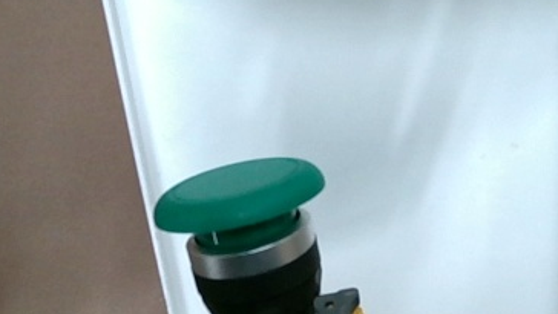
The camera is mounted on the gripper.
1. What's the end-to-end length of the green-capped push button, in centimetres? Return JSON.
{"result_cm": 3.7}
